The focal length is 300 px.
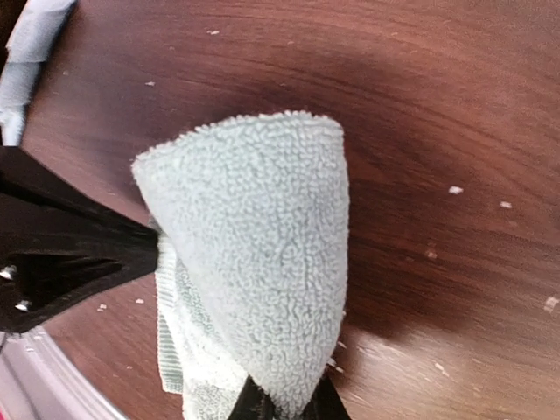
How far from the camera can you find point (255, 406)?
0.204ft

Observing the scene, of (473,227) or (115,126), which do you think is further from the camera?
(115,126)

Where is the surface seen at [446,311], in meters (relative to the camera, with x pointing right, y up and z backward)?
(0.065, -0.041, -0.102)

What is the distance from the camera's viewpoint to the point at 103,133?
0.543ft

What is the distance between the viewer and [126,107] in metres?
0.15

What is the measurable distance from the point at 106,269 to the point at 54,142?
0.17 m

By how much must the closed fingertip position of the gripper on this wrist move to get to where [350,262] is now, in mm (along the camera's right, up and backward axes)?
(25, 33, -23)

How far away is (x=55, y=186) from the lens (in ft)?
0.29

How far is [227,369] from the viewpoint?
99 millimetres

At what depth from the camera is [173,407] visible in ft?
0.56

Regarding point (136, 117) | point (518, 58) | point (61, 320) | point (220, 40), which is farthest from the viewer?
point (61, 320)

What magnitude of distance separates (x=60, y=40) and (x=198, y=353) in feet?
0.94

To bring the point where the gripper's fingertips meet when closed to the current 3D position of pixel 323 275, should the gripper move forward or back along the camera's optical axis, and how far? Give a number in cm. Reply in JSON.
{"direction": "back", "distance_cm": 2.6}

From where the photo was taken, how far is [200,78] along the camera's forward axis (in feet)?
0.44

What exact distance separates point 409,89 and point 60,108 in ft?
0.83

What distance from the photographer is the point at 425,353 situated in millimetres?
106

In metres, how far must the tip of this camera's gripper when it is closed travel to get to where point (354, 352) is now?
0.04

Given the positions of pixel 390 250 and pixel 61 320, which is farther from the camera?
pixel 61 320

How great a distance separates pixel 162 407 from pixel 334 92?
0.24 m

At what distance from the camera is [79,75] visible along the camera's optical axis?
0.579ft

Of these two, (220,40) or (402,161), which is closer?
(402,161)

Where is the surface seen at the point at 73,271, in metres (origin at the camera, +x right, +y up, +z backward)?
(-0.089, -0.027, -0.101)

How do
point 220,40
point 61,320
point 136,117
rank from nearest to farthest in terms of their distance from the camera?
point 220,40 → point 136,117 → point 61,320

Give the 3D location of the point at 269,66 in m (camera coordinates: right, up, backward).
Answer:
(-0.007, 0.062, -0.119)

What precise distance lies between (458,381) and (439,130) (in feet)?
0.35

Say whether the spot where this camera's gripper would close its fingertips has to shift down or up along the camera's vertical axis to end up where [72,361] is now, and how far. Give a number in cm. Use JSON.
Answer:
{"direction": "down", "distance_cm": 11.2}

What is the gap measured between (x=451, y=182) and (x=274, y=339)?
82 millimetres
